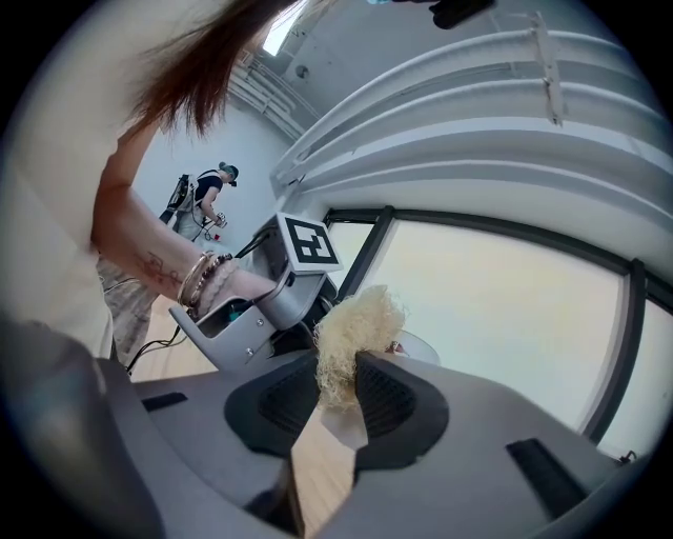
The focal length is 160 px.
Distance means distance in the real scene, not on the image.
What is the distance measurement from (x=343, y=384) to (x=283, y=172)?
256.5 cm

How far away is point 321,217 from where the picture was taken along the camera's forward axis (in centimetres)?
194.2

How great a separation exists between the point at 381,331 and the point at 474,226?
3.525 ft

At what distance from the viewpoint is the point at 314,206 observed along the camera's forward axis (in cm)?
188.3

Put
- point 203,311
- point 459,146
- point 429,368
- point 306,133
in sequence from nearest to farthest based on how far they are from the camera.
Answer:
point 429,368, point 203,311, point 459,146, point 306,133

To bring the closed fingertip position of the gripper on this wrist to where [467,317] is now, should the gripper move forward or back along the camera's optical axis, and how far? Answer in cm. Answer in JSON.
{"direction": "forward", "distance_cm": 55.8}

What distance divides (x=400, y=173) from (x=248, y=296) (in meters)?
1.16

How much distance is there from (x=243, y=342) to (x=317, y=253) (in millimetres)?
94

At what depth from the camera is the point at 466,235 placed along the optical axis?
2.658 feet

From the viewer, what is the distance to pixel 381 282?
1138mm

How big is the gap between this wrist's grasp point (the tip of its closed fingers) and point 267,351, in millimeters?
46

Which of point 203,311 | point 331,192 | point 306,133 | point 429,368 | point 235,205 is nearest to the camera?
point 429,368

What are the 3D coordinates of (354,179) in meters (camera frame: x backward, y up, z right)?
(-1.301, 0.827, 0.155)

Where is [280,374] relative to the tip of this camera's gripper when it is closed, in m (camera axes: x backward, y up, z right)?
(0.036, 0.001, -0.022)

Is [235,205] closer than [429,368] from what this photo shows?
No

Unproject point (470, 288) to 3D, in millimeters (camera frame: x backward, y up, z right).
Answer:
(-703, -91, 712)

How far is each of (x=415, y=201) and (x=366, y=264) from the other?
58.8cm

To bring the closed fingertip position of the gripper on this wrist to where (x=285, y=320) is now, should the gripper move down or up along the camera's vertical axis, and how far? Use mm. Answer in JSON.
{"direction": "up", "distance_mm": 19}

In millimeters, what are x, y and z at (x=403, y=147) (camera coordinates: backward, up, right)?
(-818, 789, 418)

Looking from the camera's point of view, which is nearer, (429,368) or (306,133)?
(429,368)

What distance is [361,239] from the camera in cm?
141.2

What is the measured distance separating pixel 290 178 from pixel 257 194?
1.825ft

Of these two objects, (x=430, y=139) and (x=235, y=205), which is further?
(x=235, y=205)

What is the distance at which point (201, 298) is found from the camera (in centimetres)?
10.1

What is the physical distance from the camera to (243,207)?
6.594 feet

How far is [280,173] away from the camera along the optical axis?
207.9 cm

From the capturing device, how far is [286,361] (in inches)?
3.34
